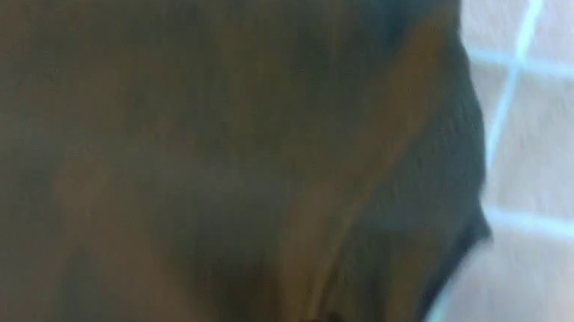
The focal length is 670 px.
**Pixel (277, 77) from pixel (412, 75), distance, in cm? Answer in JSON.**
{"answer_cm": 3.4}

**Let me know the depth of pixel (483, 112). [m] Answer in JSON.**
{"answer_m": 0.174}

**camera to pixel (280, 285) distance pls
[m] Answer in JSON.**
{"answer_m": 0.182}

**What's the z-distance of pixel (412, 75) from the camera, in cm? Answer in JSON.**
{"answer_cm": 17.1}

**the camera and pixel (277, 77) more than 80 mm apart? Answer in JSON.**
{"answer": true}

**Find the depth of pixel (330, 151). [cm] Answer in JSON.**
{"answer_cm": 17.5}

